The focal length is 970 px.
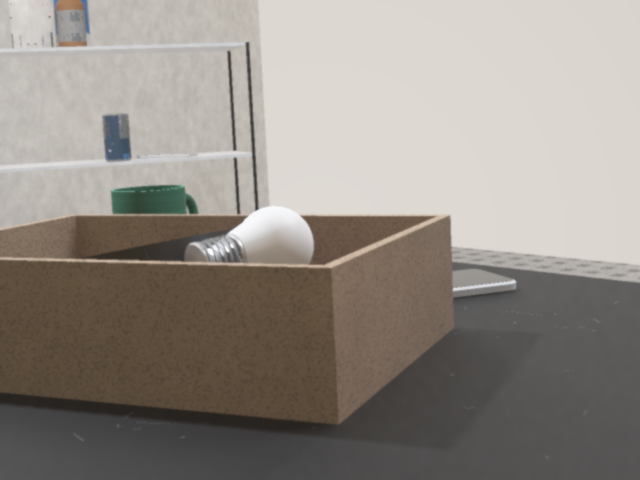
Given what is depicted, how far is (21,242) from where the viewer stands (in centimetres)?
68.3

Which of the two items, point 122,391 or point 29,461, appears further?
point 122,391

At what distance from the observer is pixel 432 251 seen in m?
0.59

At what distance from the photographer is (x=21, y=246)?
0.68m

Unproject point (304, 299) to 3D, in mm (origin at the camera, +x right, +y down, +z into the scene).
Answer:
(-7, 28, 453)

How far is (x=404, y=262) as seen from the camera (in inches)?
21.32

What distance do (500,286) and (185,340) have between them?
328 mm

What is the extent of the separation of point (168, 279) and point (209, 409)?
68 millimetres

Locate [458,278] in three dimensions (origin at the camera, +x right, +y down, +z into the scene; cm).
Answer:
(11.0, 3.0, 76.5)

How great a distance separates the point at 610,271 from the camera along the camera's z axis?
5357mm

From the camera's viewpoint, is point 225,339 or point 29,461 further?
point 225,339

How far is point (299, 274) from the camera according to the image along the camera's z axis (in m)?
0.45

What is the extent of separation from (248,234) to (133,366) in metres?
0.10

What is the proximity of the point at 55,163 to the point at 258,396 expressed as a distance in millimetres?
2170

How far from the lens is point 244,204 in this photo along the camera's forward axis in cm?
565.7

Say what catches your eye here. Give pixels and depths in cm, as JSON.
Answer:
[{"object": "bulb", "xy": [259, 241], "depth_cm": 54.7}]

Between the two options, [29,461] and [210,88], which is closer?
[29,461]

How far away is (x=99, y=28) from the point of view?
175.56 inches
